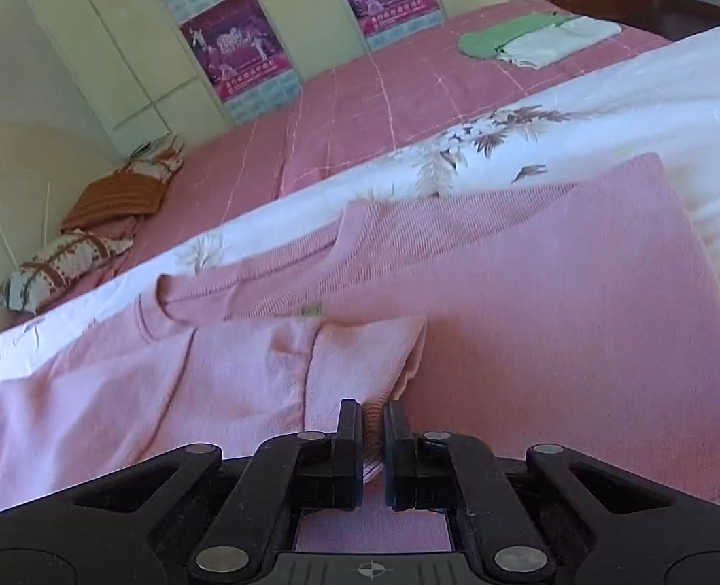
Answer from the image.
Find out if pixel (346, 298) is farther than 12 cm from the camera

Yes.

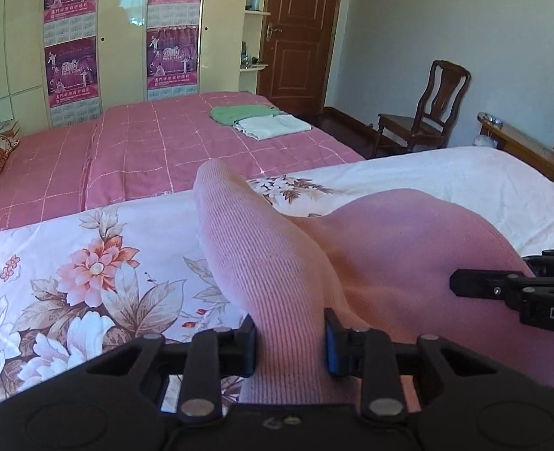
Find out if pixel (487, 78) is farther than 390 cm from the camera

No.

